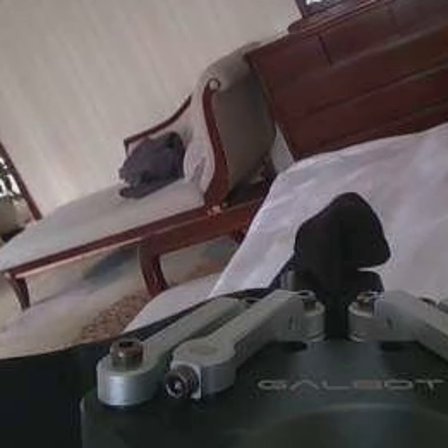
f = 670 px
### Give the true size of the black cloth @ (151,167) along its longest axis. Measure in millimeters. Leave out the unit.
393

